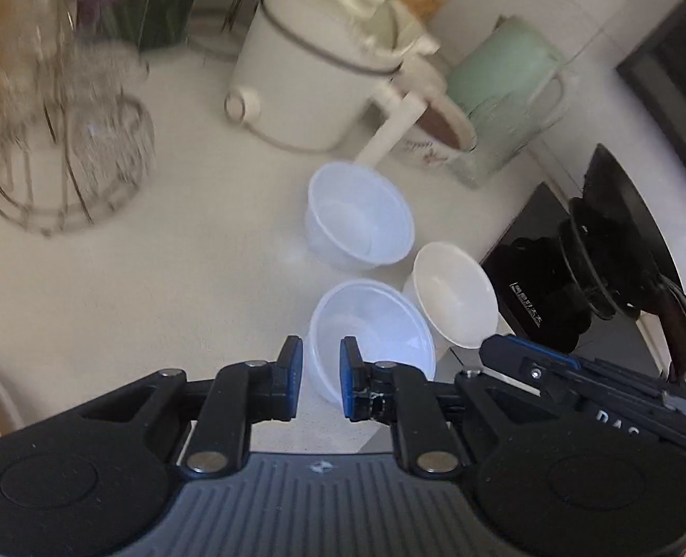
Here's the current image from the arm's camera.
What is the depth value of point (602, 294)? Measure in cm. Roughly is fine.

54

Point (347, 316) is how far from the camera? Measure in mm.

348

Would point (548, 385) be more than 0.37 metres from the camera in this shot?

No

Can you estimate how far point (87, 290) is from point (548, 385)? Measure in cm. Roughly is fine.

31

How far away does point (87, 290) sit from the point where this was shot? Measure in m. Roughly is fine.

0.26

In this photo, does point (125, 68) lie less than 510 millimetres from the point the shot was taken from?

Yes

